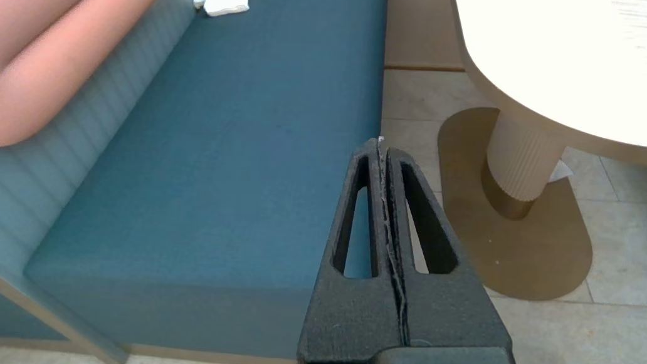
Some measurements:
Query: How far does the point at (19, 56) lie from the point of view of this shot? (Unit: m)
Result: 0.569 metres
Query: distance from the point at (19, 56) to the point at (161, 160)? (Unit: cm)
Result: 26.1 centimetres
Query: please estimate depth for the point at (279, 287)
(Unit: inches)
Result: 23.2 inches
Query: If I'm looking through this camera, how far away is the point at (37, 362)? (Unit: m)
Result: 0.976 metres
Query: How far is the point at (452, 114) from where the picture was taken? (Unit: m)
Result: 1.555 metres
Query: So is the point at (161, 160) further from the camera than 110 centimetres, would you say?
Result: no
